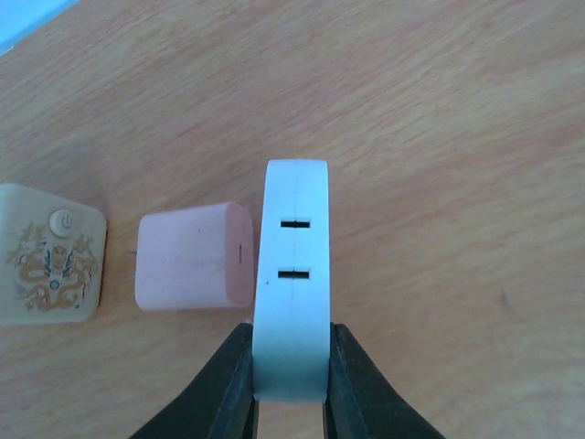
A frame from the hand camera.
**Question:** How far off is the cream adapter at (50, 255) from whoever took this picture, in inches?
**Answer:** 6.1 inches.

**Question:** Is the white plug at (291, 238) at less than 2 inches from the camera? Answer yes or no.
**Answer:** No.

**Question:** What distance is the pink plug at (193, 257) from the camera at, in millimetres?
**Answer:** 139 millimetres.

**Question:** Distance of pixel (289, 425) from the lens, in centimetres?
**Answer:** 14.0 centimetres.

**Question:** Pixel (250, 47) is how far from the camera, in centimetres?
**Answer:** 19.0 centimetres.

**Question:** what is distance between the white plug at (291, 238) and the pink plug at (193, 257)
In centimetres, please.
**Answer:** 6.8 centimetres.

